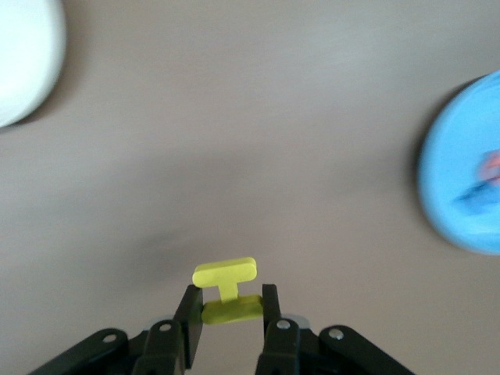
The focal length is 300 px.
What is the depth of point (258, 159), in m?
0.327
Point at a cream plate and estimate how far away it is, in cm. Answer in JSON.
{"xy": [19, 63], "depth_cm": 29.6}
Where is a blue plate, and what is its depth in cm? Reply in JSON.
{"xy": [453, 180], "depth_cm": 32.6}
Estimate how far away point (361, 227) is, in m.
0.345
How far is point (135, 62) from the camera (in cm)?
30.4
